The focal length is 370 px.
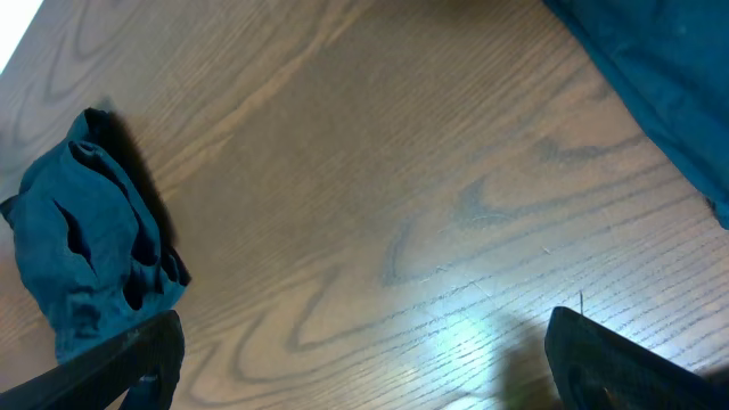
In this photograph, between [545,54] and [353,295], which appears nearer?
[545,54]

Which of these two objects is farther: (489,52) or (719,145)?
(489,52)

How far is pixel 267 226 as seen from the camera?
394mm

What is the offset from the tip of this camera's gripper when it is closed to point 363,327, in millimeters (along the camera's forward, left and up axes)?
(265, -3, -86)

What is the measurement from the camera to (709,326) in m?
0.252

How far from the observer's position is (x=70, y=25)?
492 millimetres

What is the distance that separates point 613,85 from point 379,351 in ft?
0.961

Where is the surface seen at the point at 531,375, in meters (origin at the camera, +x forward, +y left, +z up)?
(0.302, -0.140, -0.142)

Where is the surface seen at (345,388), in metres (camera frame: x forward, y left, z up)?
(0.375, 0.016, -0.189)

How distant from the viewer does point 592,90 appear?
0.266 metres

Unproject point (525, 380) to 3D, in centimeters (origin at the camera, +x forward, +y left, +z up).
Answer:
(30.4, -13.7, -14.8)

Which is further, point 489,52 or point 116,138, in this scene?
point 116,138

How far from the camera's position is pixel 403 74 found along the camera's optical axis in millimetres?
319

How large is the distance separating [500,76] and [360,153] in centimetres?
13.4

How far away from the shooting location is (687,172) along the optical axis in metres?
0.245

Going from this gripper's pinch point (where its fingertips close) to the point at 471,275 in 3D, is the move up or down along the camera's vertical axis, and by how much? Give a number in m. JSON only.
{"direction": "down", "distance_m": 0.026}

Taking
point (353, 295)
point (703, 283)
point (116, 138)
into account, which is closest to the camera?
point (703, 283)

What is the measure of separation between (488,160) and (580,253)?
99 millimetres

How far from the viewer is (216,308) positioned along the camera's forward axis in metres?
0.435

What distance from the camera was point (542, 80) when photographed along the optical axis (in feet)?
0.910

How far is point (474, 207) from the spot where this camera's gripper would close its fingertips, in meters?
0.235

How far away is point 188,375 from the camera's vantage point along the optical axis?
18.37 inches

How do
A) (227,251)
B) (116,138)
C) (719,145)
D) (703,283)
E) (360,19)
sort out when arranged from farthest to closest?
(116,138)
(227,251)
(360,19)
(703,283)
(719,145)

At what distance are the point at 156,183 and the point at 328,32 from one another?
11.17 inches

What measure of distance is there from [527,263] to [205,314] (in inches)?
14.34

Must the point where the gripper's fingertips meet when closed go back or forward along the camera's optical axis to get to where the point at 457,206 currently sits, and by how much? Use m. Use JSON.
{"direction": "forward", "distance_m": 0.218}

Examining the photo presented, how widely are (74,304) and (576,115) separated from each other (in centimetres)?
57.9
